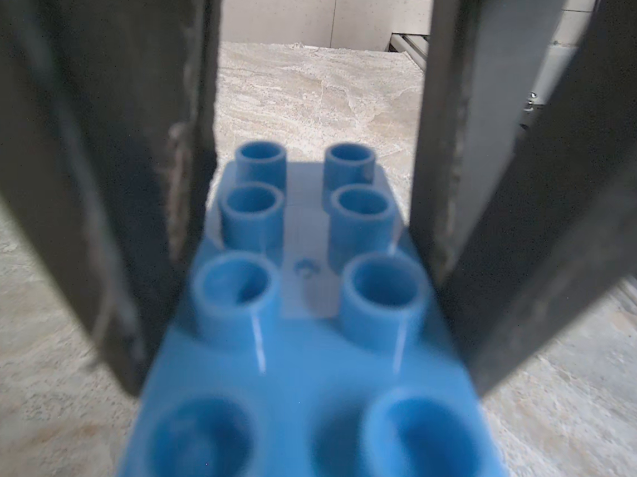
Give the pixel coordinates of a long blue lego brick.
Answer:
(310,332)

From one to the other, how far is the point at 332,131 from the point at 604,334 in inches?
7.36

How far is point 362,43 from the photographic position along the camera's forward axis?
1.542ft

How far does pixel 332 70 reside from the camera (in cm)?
34.2

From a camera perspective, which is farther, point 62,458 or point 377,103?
point 377,103

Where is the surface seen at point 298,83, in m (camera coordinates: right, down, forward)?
(-0.018, -0.126, 0.317)

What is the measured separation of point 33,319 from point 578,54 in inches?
6.49

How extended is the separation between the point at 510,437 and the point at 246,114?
233 mm

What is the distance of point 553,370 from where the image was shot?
14.6 cm

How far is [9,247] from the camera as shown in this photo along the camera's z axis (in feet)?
0.499

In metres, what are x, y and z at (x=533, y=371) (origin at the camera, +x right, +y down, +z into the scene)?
(0.080, 0.046, 0.145)

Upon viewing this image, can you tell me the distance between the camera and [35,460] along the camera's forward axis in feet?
0.339

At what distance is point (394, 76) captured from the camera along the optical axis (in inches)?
13.60

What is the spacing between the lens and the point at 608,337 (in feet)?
0.524

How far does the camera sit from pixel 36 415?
0.111 meters

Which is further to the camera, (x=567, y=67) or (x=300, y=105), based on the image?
(x=300, y=105)

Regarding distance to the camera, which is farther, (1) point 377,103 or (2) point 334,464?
(1) point 377,103

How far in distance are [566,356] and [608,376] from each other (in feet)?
0.049
